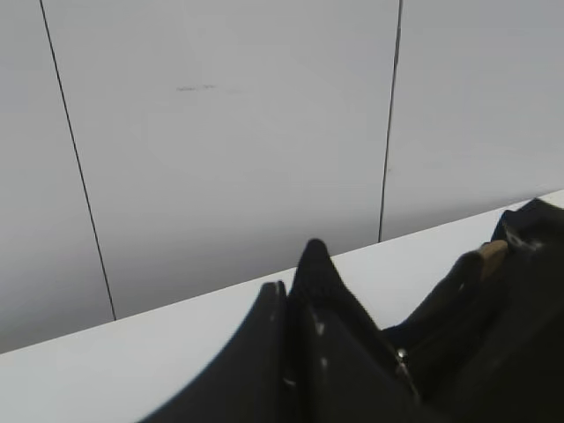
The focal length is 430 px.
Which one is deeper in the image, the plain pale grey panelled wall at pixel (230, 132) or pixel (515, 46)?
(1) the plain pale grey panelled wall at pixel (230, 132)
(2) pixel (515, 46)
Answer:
2
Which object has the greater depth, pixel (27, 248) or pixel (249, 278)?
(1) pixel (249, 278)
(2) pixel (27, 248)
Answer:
1
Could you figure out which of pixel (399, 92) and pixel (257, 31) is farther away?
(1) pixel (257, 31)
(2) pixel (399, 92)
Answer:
2
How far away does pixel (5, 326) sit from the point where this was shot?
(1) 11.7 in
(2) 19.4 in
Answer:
2
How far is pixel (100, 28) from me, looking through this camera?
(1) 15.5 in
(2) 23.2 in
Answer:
1
